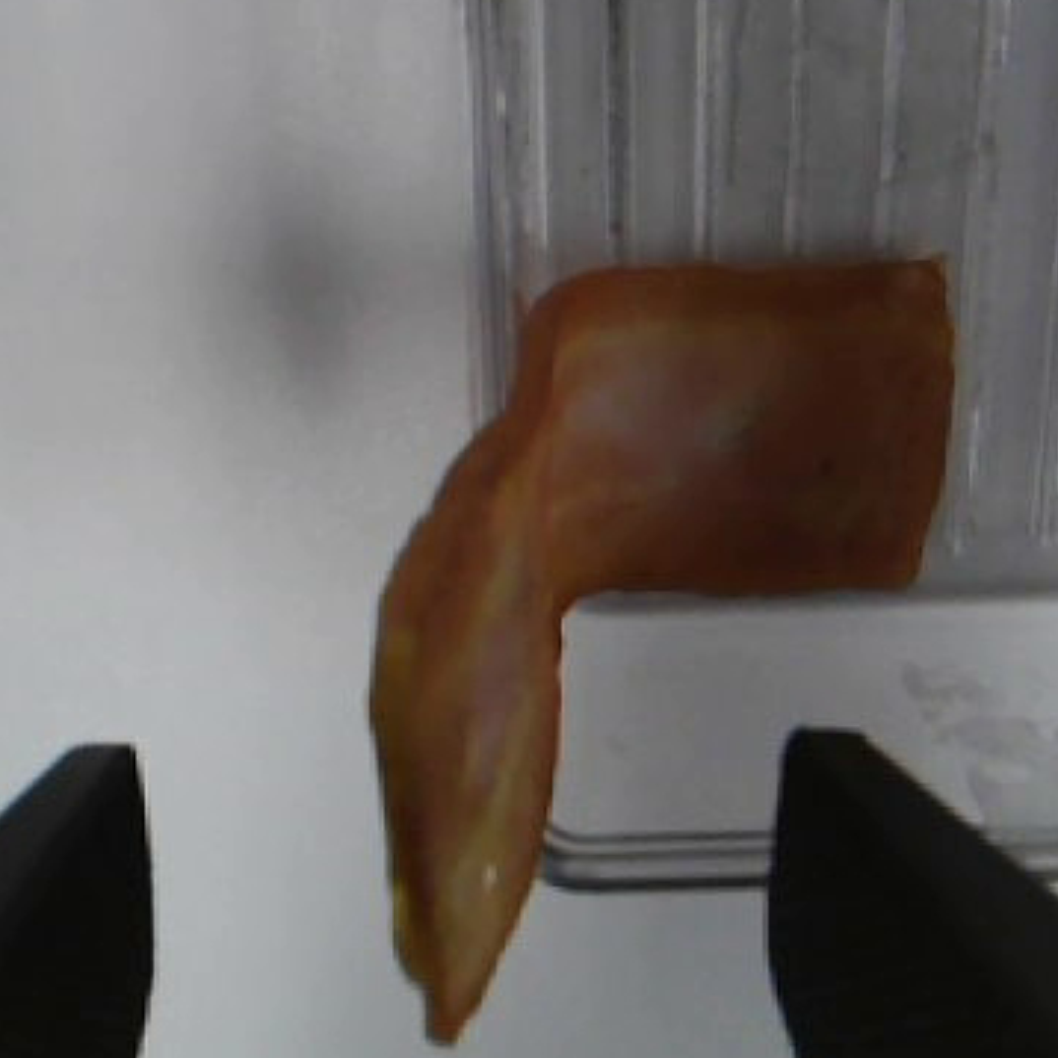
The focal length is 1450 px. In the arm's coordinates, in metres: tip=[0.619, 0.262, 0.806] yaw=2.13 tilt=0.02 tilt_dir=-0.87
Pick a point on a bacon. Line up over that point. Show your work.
Bacon: at (616, 506)
Spot straight below the gripper: (451, 841)
Error right in the picture ~ 0.021 m
Error up in the picture ~ 0.001 m
Picture right, in the arm's axes = (cos(yaw), sin(yaw)) = (cos(2.13), sin(2.13)) = (-0.531, 0.848)
Picture up, in the arm's axes = (-sin(yaw), cos(yaw)) = (-0.848, -0.531)
Move = error right * picture right + error up * picture up = 0.021 * (-0.531, 0.848) + 0.001 * (-0.848, -0.531) = (-0.012, 0.017) m
Goal = tip + move = (0.619, 0.262) + (-0.012, 0.017) = (0.607, 0.279) m
Length of the move = sqrt((-0.012)**2 + 0.017**2) = 0.021 m
Already lined up (within 0.02 m)? 0.021 >= 0.02, so no
